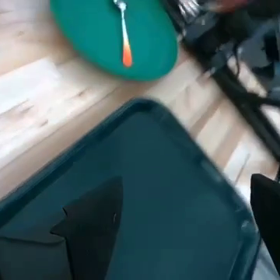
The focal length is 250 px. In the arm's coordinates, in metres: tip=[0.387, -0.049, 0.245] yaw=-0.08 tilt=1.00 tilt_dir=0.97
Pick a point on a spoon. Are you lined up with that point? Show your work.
Spoon: pixel (123, 35)
Going straight down, the gripper lands at: (37, 237)
Gap right in the image ≈ 0.069 m
Gap up in the image ≈ 0.363 m
Image right, in the arm's axes = (cos(yaw), sin(yaw)) = (cos(-0.08), sin(-0.08)) = (0.997, -0.080)
Image up, in the arm's axes = (-sin(yaw), cos(yaw)) = (0.080, 0.997)
Move = gap right × image right + gap up × image up = 0.069 × (0.997, -0.080) + 0.363 × (0.080, 0.997) = (0.098, 0.356) m
New position = tip + move = (0.387, -0.049) + (0.098, 0.356) = (0.485, 0.307) m
Length of the move = √(0.098² + 0.356²) = 0.369 m
Lined up (within 0.02 m)? 0.369 ≥ 0.02, so no
